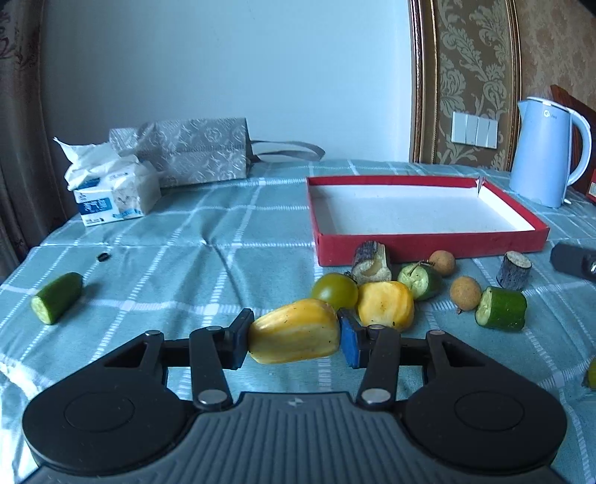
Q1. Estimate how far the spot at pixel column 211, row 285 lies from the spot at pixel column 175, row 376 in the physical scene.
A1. 101 mm.

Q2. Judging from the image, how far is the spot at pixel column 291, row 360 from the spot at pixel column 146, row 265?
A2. 219 mm.

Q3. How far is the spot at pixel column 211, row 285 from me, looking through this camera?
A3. 246 mm.

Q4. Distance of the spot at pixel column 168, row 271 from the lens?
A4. 265 mm.

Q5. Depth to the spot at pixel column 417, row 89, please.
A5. 581 mm.

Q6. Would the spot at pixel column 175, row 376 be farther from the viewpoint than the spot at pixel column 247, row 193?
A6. No.

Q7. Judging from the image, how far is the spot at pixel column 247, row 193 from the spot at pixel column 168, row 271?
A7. 224 mm.

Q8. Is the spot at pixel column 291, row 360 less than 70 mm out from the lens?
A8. No.

